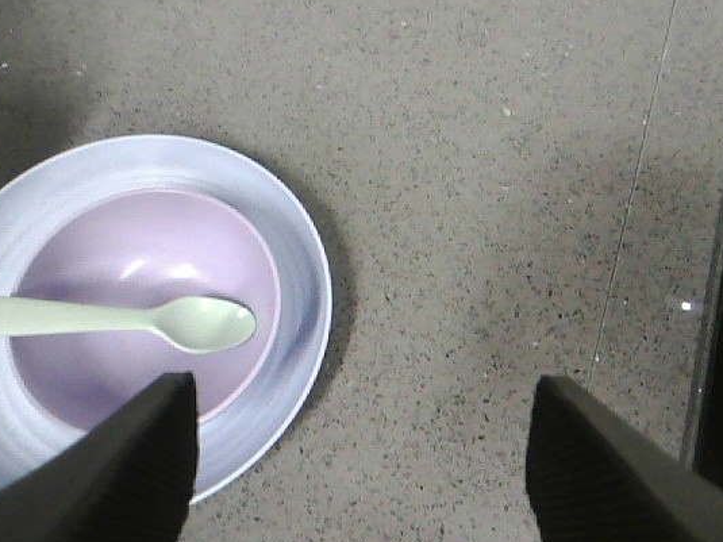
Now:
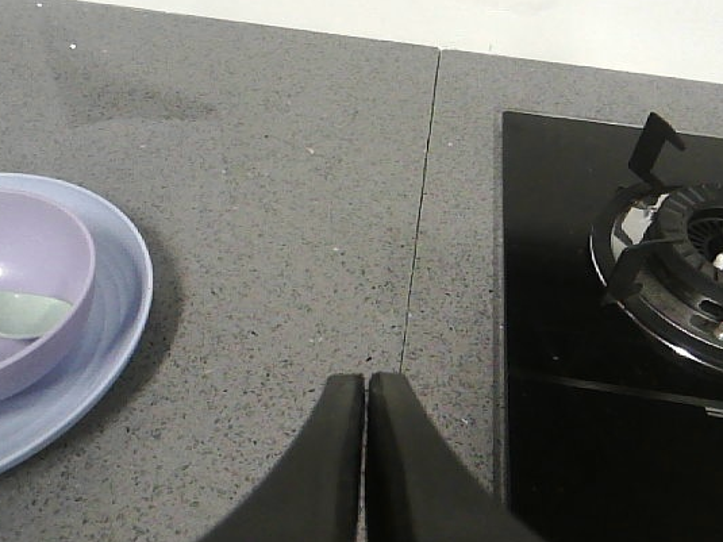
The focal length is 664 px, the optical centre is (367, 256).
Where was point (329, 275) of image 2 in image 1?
[514, 298]
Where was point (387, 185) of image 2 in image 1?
[592, 174]
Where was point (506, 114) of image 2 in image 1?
out of view
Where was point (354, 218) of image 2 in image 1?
[550, 219]
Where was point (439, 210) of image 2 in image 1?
[652, 218]
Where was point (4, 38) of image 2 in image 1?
out of view
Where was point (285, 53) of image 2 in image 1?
out of view
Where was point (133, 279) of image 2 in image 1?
[313, 290]
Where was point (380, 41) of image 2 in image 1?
out of view
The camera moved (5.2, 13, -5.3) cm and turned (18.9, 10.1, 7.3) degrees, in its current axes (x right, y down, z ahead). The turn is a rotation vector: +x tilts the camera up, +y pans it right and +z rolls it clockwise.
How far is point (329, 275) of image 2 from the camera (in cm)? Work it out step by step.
In image 1: (514, 298)
Lens distortion: small
With the camera's turn undone = (514, 298) rotated by (-18.9, -10.1, -7.3) degrees = (419, 514)
Disparity in y = 514 - 275 = 239 px
Pixels from centre = 514 - 256 = 258 px
Depth = (focal length · move down - pixels from centre · move ahead) / disparity = (664 · 13 - 258 · (-5.3)) / 239 = (8632 - (-1367.4)) / 239 = 9999.4 / 239 = 41.8 cm
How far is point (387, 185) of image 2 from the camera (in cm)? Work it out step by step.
In image 1: (592, 174)
Lens distortion: small
With the camera's turn undone = (592, 174) rotated by (-18.9, -10.1, -7.3) degrees = (470, 374)
Disparity in y = 374 - 185 = 189 px
Pixels from centre = 374 - 256 = 118 px
Depth = (focal length · move down - pixels from centre · move ahead) / disparity = (664 · 13 - 118 · (-5.3)) / 189 = (8632 - (-625.4)) / 189 = 9257.4 / 189 = 49.0 cm
